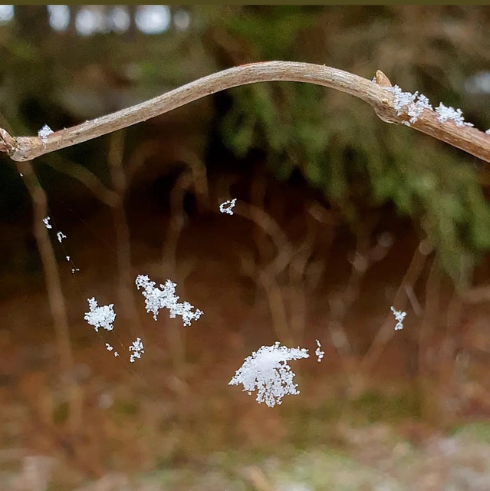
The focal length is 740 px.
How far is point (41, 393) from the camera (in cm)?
57.2
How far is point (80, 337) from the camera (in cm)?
54.6
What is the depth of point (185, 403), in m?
0.578
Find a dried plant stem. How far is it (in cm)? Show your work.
Position in the image: (54, 288)
Edges: (28, 162), (77, 426)
Size in pixels = √((77 − 28)² + (426 − 162)²) = 269 px
True size ≈ 20.0 cm
Distance from the camera = focal length × true size ÷ size in pixels = 740 × 20.0 ÷ 269 = 55.0 cm
